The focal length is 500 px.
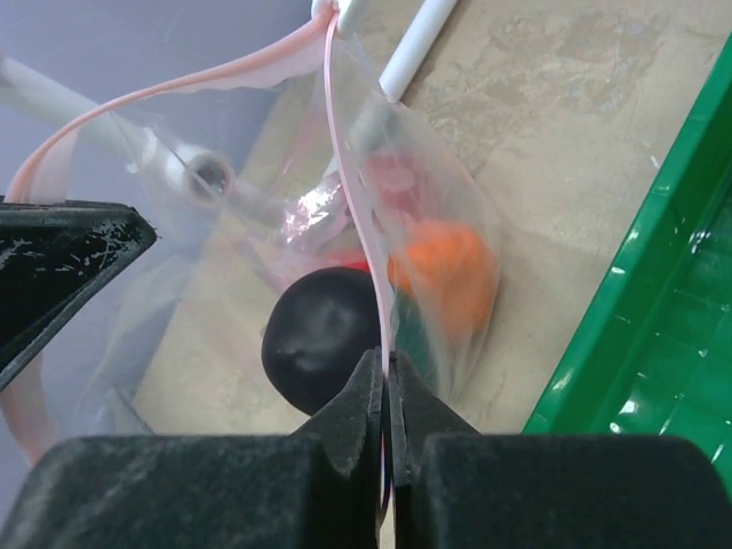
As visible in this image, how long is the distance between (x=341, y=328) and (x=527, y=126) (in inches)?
9.49

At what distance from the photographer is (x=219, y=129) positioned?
57.0cm

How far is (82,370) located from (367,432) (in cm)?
57.0

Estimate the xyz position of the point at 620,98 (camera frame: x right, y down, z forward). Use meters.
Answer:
(0.174, -0.120, 0.329)

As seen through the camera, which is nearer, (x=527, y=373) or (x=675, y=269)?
(x=675, y=269)

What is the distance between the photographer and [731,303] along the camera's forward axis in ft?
0.828

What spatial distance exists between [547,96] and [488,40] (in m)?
0.088

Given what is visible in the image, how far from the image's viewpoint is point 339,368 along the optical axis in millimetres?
214

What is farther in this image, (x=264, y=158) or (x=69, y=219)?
(x=264, y=158)

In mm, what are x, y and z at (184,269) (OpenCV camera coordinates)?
(-207, -6, 581)

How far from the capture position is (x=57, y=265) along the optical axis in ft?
0.482

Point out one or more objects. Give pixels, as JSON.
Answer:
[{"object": "food", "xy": [446, 272]}]

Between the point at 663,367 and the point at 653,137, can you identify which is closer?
the point at 663,367

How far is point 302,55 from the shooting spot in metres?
0.135

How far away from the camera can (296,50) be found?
0.134m

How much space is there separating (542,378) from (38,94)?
1.084 ft

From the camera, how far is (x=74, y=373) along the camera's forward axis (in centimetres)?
55.2

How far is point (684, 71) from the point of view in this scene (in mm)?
309
